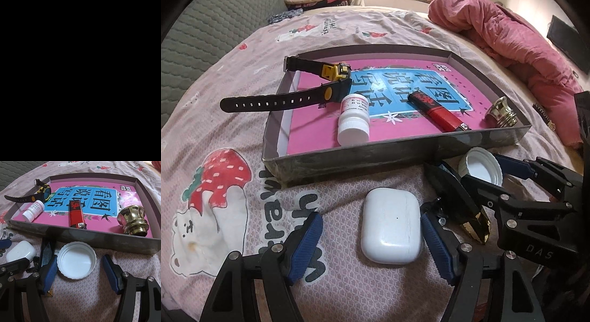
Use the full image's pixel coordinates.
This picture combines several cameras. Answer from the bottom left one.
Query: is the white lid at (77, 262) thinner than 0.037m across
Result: No.
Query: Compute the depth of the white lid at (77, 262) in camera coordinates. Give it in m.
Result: 0.110m.
